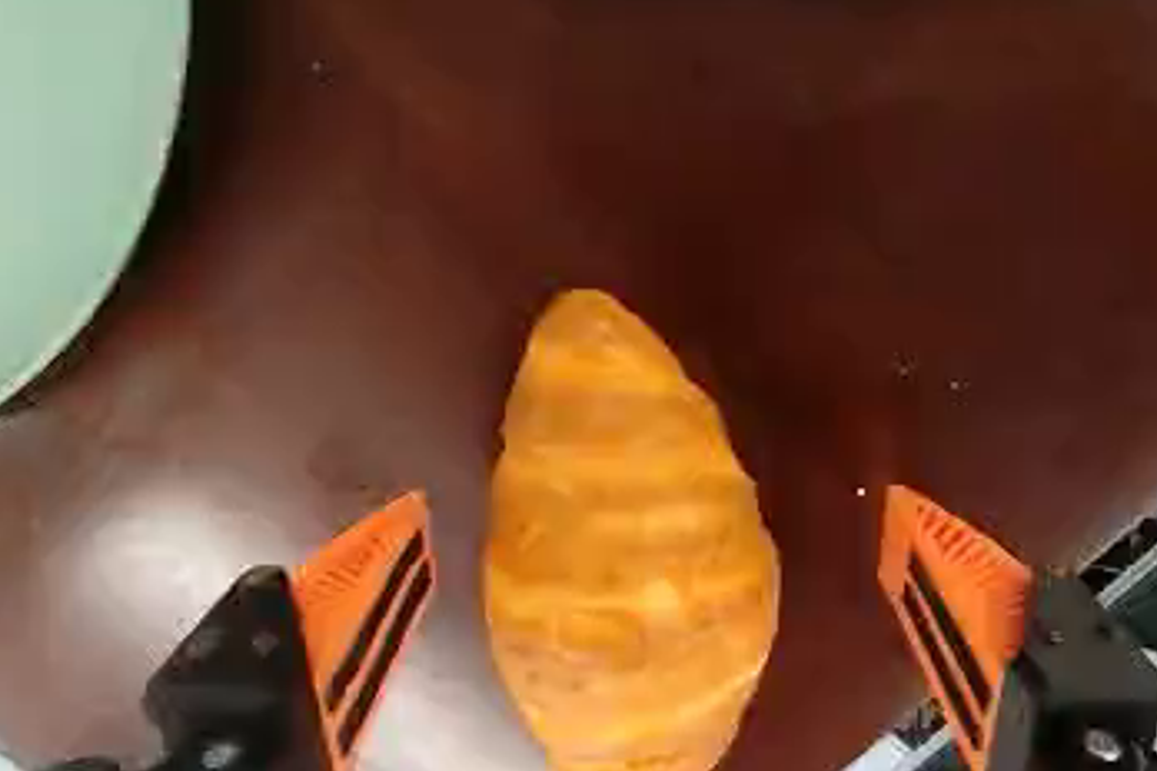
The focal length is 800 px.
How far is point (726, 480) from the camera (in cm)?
17.7
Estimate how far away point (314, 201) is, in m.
0.191
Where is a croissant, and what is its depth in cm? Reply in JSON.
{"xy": [630, 550], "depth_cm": 16.5}
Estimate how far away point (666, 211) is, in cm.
18.8
